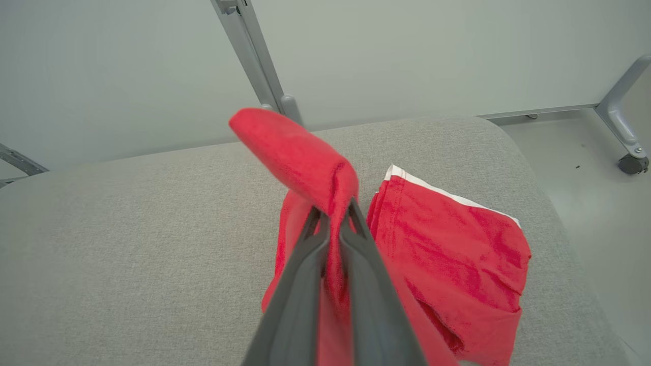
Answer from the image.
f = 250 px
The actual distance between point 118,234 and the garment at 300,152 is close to 0.396 metres.
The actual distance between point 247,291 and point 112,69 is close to 0.631 metres.
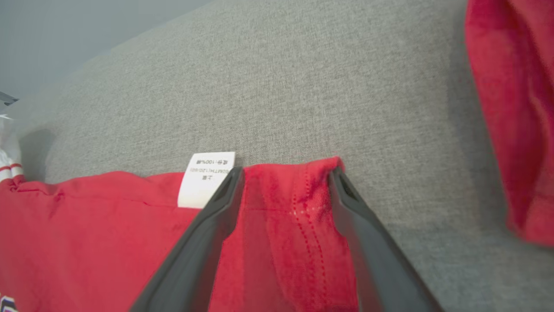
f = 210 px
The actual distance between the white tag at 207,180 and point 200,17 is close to 0.171 metres.
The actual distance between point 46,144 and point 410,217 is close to 0.318 metres.
